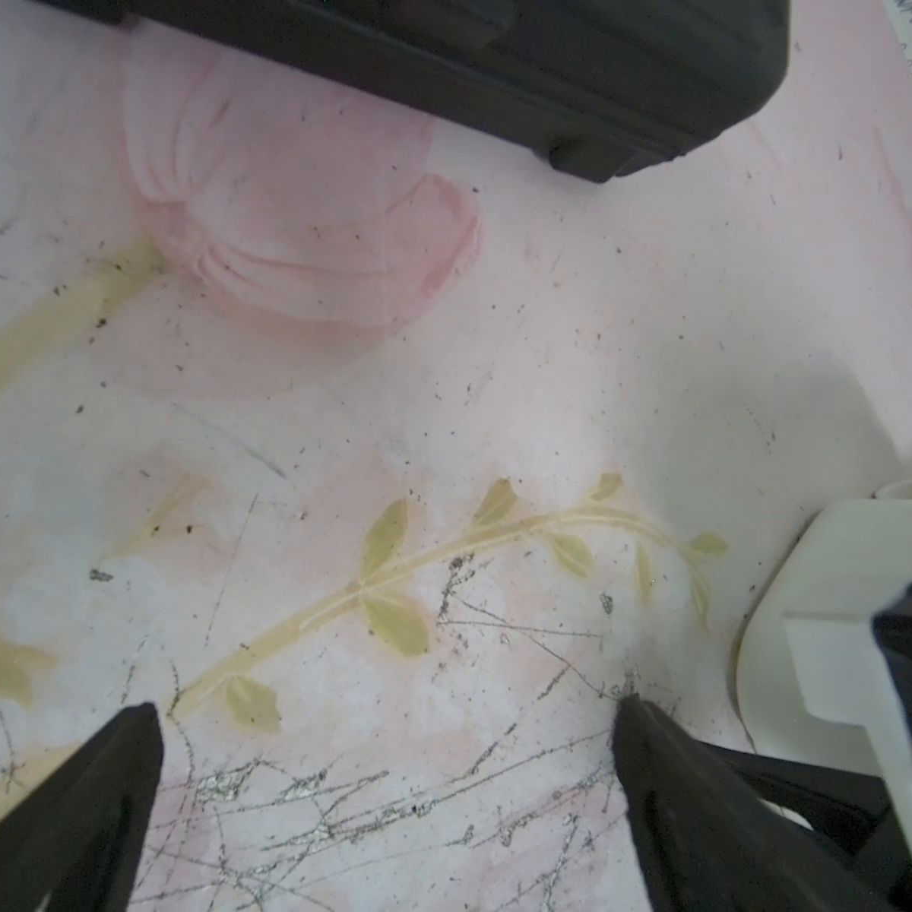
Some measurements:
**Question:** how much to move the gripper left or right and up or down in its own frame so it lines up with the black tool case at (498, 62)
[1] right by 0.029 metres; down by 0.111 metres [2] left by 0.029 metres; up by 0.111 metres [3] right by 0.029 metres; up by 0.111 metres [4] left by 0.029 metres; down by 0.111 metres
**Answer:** [3] right by 0.029 metres; up by 0.111 metres

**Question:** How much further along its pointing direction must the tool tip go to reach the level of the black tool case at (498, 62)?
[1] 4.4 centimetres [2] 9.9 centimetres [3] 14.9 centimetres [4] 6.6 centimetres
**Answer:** [2] 9.9 centimetres

